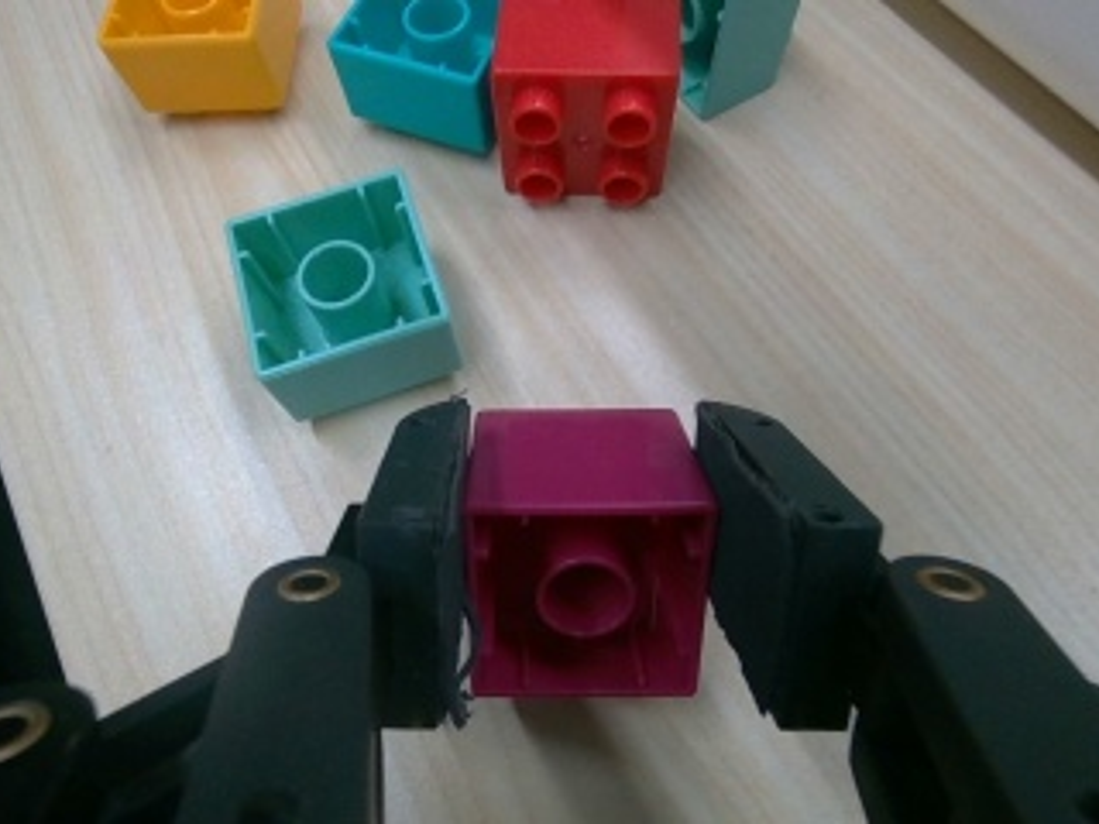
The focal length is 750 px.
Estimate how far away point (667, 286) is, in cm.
14.2
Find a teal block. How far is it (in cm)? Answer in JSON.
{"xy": [417, 56], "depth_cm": 14.7}
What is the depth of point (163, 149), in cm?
16.4
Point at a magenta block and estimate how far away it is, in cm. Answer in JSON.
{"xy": [582, 554], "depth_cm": 8.9}
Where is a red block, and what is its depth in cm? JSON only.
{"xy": [582, 90], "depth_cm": 12.6}
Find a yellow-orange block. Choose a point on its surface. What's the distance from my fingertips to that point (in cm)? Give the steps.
Where the fingertips would meet: at (575, 468), depth ≈ 11.2 cm
Yellow-orange block: at (204, 46), depth ≈ 14.6 cm
Forward = object depth − fingertip depth = 14.6 − 11.2 = 3.4 cm
Right of the fingertips ≈ -7.0 cm
Down from the fingertips ≈ -8.1 cm
Total distance = √(forward² + right² + down²) = √(3.4² + (-7.0)² + (-8.1)²) = 11.2 cm
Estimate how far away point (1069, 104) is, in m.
0.140
